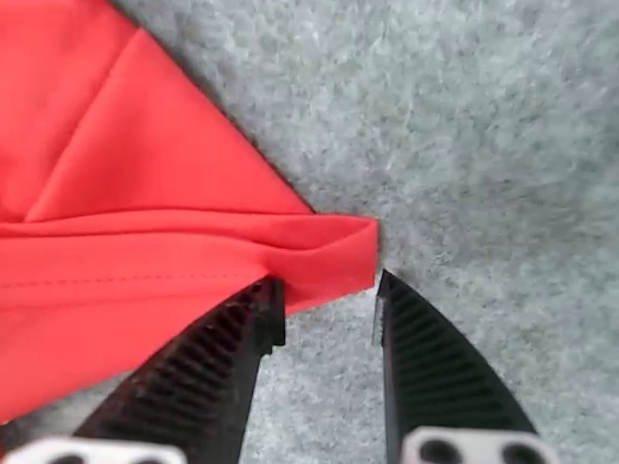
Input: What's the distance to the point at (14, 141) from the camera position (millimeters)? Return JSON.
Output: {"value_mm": 102}
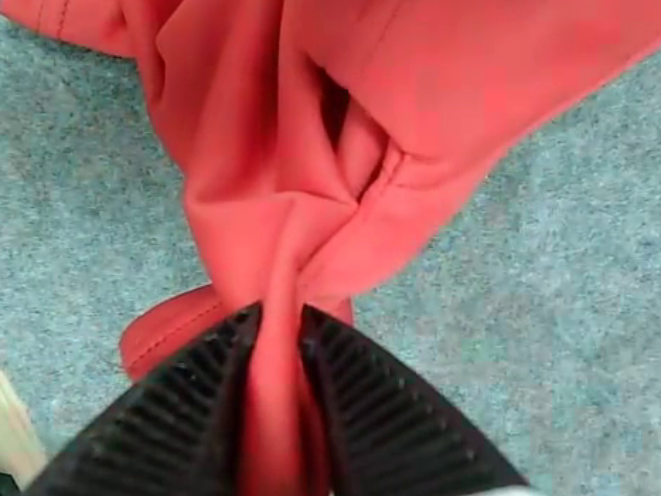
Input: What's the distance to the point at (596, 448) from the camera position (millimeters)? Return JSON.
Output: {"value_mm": 286}
